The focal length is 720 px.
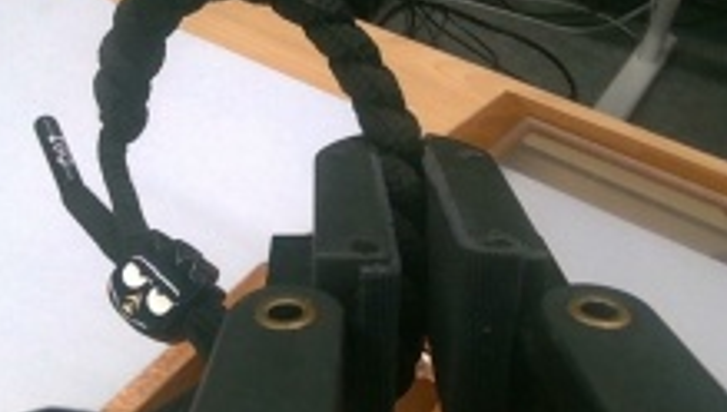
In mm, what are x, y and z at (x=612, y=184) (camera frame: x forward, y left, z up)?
(315, -106, 10)

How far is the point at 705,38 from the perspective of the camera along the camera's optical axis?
1728 millimetres

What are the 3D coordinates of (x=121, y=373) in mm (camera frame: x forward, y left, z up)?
(232, 78, -54)

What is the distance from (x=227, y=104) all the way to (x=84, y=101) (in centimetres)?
6.8

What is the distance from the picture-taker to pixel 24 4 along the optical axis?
0.392m

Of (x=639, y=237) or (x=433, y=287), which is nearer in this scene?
(x=433, y=287)

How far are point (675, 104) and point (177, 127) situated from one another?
4.599 ft

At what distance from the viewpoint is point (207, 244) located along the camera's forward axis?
0.276m

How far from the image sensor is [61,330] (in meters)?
0.242

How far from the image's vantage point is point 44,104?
1.077 feet

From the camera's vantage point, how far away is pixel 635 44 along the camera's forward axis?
68.19 inches

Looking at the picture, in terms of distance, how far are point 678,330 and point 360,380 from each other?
0.715ft

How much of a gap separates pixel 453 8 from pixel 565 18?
0.920ft

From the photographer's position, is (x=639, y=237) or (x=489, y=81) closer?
(x=639, y=237)

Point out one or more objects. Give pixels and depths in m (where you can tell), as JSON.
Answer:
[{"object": "black braided bracelet", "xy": [280, 64]}, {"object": "small black bead", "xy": [157, 290], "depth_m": 0.091}]

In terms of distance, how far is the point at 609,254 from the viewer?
28.5 centimetres

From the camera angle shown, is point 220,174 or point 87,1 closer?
point 220,174

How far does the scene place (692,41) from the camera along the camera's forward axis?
67.16 inches
